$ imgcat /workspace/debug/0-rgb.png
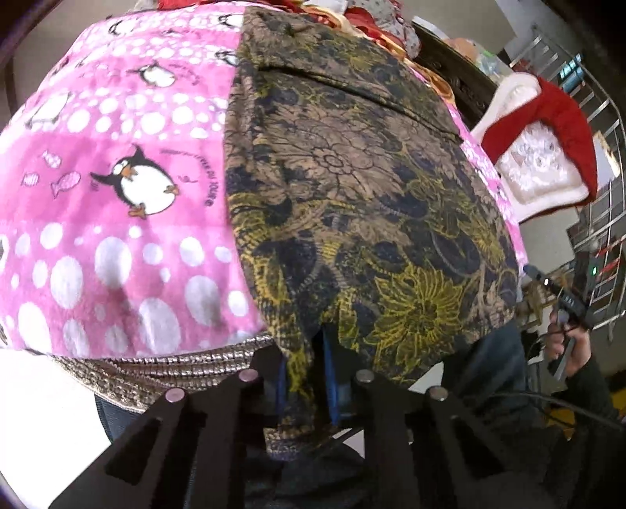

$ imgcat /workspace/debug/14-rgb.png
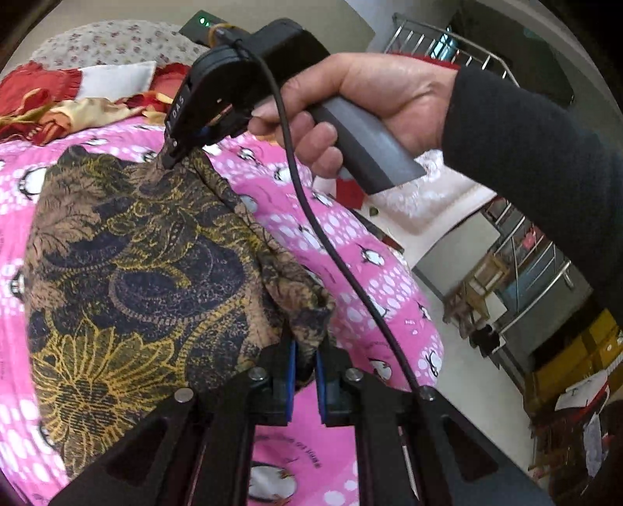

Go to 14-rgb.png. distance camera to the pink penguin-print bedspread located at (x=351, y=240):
40cm
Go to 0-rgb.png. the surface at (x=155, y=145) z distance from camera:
12cm
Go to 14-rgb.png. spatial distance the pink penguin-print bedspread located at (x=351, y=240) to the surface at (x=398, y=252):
29cm
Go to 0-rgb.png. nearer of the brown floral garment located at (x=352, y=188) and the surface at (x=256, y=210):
The surface at (x=256, y=210)
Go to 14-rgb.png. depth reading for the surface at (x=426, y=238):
57cm
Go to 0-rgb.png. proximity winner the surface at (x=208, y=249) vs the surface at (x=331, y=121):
The surface at (x=208, y=249)
